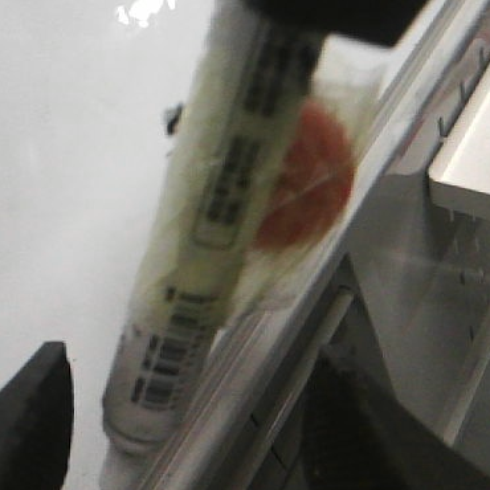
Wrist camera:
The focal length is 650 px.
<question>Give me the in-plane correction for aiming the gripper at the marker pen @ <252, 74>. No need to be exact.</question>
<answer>Right by 1 centimetre, up by 6 centimetres.</answer>
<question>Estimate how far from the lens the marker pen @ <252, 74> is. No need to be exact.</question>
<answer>About 8 centimetres.</answer>
